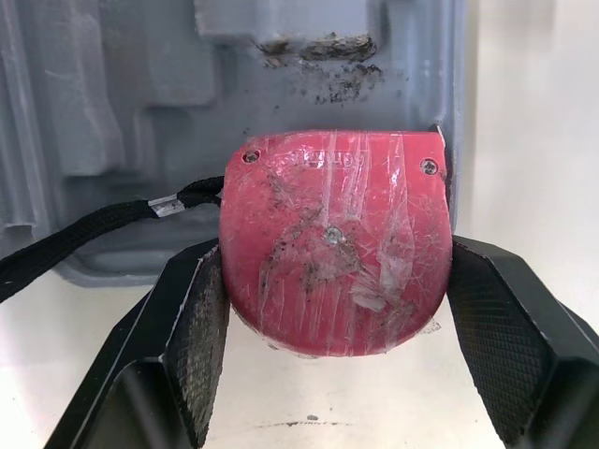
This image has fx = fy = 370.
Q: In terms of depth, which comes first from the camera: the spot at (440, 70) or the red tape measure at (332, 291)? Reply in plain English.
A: The spot at (440, 70) and the red tape measure at (332, 291) differ in depth, and the closer of them is the red tape measure at (332, 291).
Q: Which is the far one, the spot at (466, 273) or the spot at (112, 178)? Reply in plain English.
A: Comparing how far the spot at (466, 273) and the spot at (112, 178) are from the camera, the farther is the spot at (112, 178).
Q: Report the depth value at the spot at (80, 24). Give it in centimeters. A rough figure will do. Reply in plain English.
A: The distance from the camera to the spot at (80, 24) is 9 cm.
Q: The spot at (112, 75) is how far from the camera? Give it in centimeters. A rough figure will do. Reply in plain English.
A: The camera's distance to the spot at (112, 75) comes out to 10 cm.
